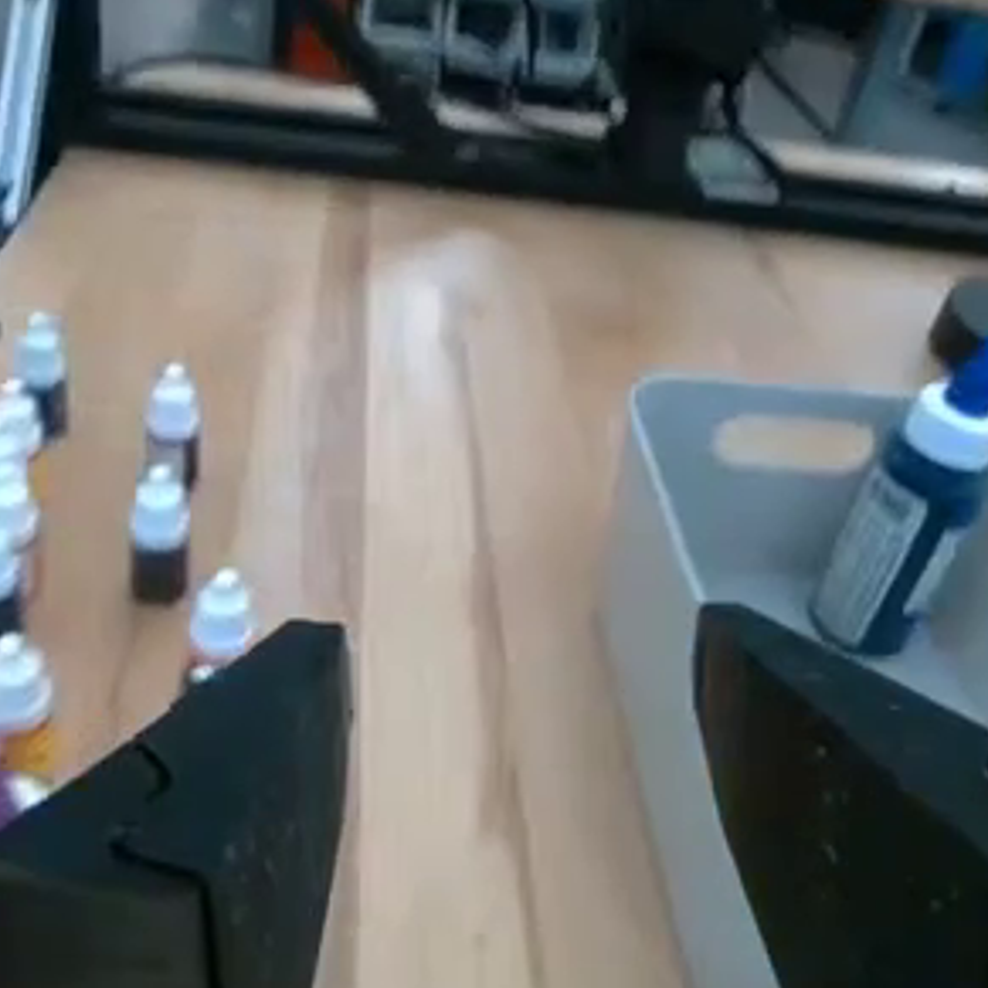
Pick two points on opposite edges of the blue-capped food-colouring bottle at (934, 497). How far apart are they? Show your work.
Actual size ≈ 3.4 cm
Opposite edges: (873, 465), (972, 518)
Size in the image = sqrt((972 - 873)^2 + (518 - 465)^2) = 112 px
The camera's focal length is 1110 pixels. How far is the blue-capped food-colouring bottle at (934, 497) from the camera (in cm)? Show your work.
Distance = focal length * actual size / size in the image = 1110 * 3.4 / 112 = 33.7 cm
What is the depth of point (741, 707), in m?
0.09
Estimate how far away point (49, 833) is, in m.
0.06
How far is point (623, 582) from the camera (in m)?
0.35
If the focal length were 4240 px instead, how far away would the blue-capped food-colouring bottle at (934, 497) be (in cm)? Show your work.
Distance = focal length * actual size / size in the image = 4240 * 3.4 / 112 = 128.7 cm
